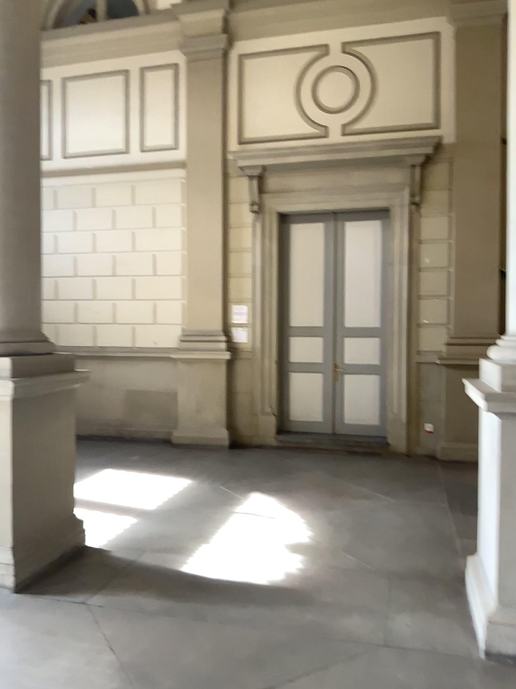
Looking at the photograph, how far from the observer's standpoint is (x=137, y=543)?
4.32 metres

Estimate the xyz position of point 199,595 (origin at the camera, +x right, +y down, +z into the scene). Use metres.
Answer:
(-0.36, 1.57, 3.51)

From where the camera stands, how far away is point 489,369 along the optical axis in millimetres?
2805

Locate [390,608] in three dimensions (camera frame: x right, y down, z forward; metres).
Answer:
(0.78, 1.59, 3.36)

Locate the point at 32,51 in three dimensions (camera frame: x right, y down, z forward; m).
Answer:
(-1.53, -1.95, 3.91)

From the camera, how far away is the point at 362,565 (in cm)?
396

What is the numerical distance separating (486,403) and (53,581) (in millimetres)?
2869

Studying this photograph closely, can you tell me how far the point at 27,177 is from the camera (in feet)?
12.7

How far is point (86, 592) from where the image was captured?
3543 mm

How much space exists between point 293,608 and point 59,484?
187cm

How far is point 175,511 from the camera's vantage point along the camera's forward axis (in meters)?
4.98

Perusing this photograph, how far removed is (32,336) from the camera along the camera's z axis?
3.93 metres

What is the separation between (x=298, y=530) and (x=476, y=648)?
1.86m

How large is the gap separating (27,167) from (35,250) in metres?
0.56

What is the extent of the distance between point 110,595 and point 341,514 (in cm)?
217

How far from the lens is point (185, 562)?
13.1 ft

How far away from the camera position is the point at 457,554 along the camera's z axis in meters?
4.11
